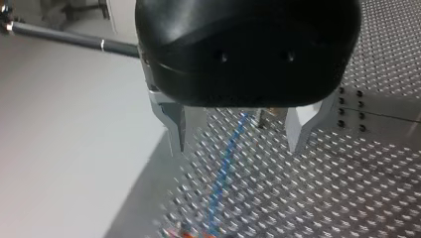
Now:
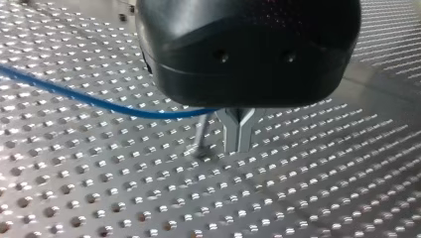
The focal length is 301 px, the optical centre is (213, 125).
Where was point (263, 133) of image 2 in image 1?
out of view
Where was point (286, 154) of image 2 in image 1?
out of view
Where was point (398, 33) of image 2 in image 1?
out of view
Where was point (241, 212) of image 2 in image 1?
out of view
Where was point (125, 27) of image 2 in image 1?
[347, 134]
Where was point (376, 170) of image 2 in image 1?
out of view
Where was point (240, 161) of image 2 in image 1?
out of view
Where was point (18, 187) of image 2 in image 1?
out of view
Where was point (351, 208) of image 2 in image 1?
out of view
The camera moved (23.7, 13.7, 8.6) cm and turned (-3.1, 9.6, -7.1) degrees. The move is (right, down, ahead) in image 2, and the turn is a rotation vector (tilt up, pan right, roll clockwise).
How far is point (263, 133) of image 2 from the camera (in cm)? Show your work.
In image 1: out of view, so can't triangulate
Depth by eye ≈ 31.4 cm
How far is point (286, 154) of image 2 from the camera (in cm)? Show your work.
In image 1: out of view, so can't triangulate
Depth by eye ≈ 30.0 cm
